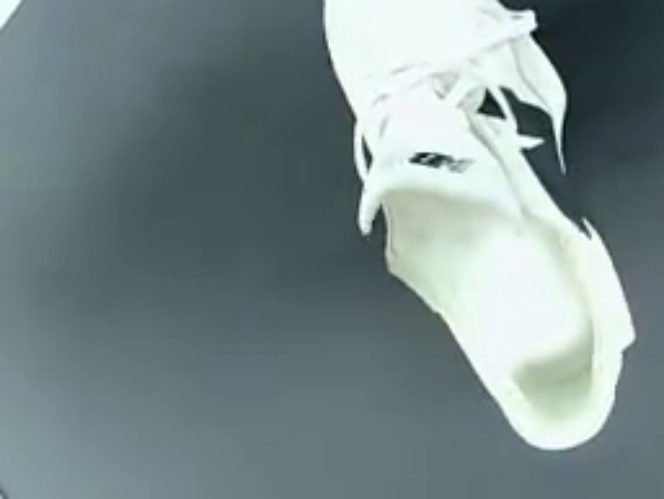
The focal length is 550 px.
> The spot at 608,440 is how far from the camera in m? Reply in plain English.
About 0.313 meters from the camera.
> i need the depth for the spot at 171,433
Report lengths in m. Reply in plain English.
Approximately 0.470 meters.
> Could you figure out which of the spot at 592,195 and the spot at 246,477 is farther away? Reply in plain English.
The spot at 246,477 is farther.
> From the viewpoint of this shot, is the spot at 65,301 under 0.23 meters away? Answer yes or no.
No
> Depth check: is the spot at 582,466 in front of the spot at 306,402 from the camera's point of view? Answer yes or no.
Yes
